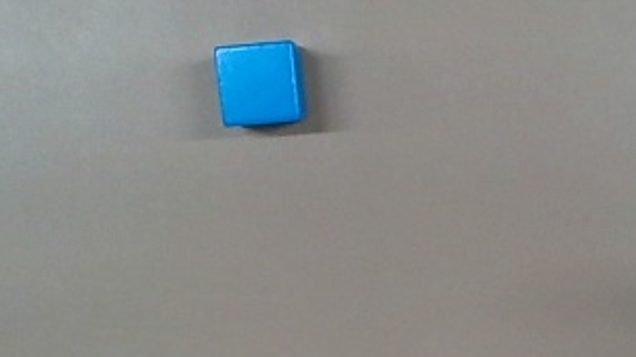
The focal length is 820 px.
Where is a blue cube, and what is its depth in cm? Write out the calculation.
Pixel: (259, 87)
Edge pixels: (218, 88), (302, 81)
Span in the image = sqrt((302 - 218)^2 + (88 - 81)^2) = 84 px
Real span ≈ 5.2 cm
Depth = focal length * real span / span in the image = 820 * 5.2 / 84 = 50.8 cm
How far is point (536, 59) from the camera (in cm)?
55.4
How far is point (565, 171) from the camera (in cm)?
56.6
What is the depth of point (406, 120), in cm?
55.9
